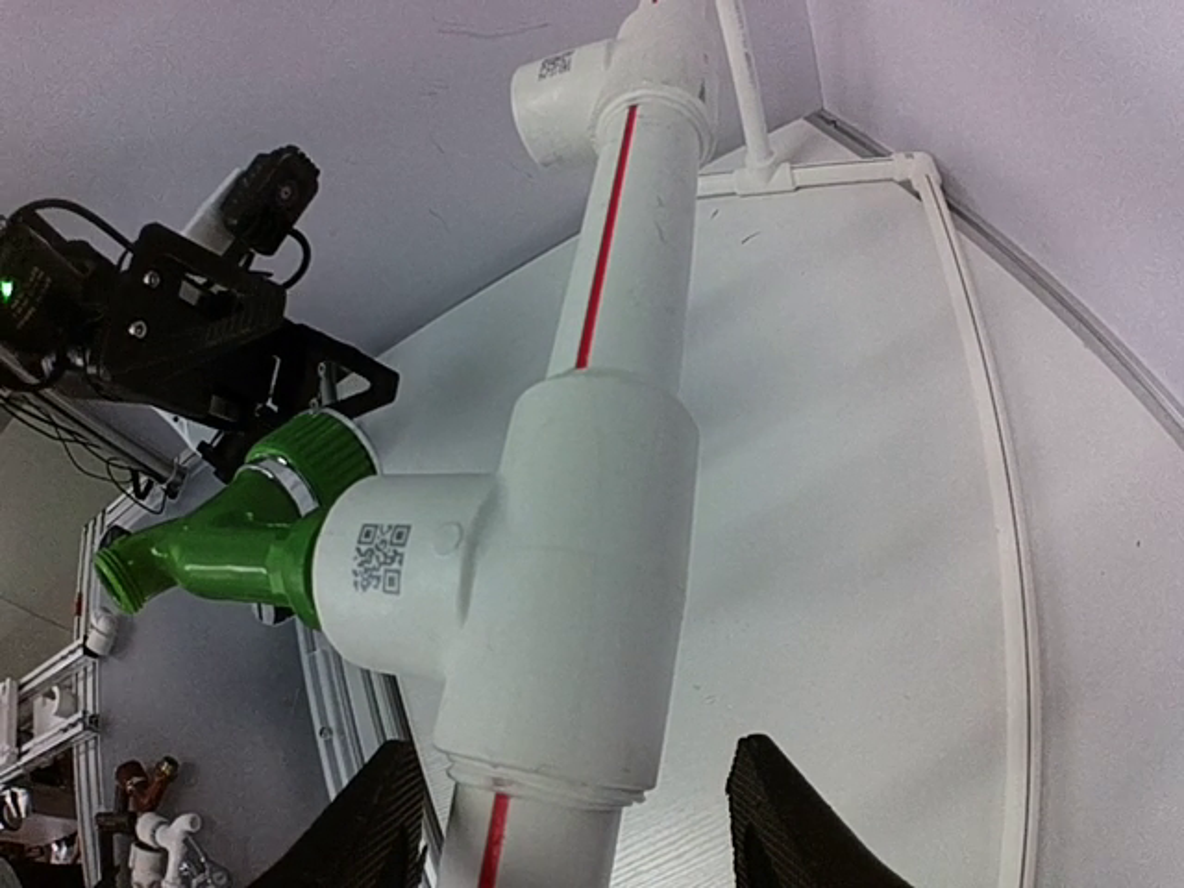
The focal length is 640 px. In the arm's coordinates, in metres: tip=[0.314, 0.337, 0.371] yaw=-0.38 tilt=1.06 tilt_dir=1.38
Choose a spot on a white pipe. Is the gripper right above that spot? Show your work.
White pipe: pixel (639, 206)
Spot straight below the gripper: (592, 765)
Gap right in the image ≈ 0.019 m
Gap up in the image ≈ 0.102 m
Image right, in the arm's axes = (cos(yaw), sin(yaw)) = (cos(-0.38), sin(-0.38)) = (0.929, -0.371)
Image up, in the arm's axes = (-sin(yaw), cos(yaw)) = (0.371, 0.929)
Move = gap right × image right + gap up × image up = 0.019 × (0.929, -0.371) + 0.102 × (0.371, 0.929) = (0.055, 0.088) m
New position = tip + move = (0.314, 0.337) + (0.055, 0.088) = (0.369, 0.425) m
Distance to move = √(0.055² + 0.088²) = 0.104 m
Lined up (within 0.02 m)? 0.104 ≥ 0.02, so no
